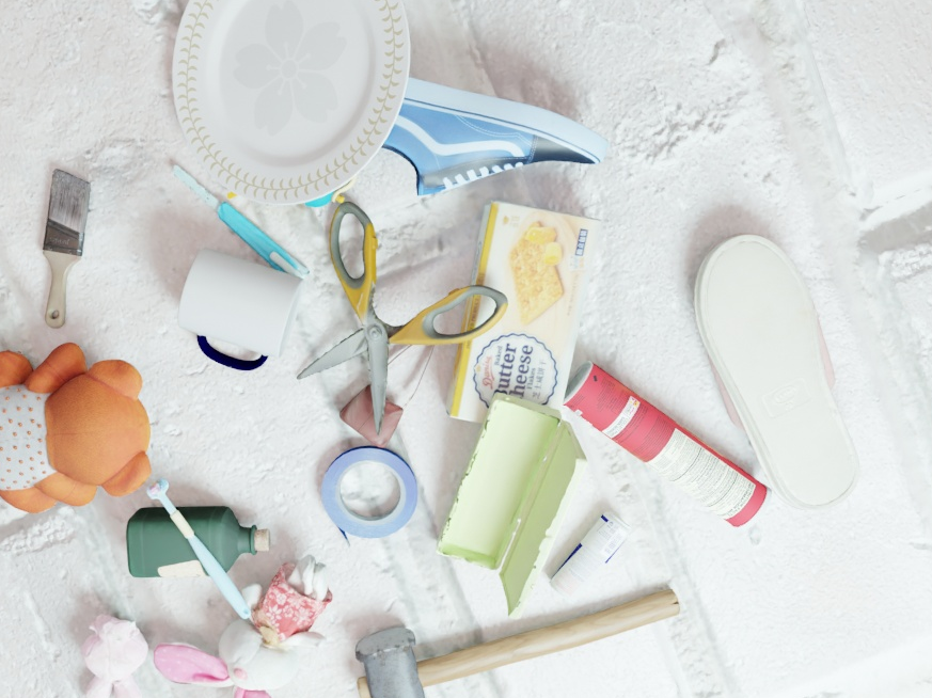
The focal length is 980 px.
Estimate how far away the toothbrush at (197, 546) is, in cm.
90.7
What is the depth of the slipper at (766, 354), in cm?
93.0
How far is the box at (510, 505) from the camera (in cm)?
91.1
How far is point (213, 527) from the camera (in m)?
0.917
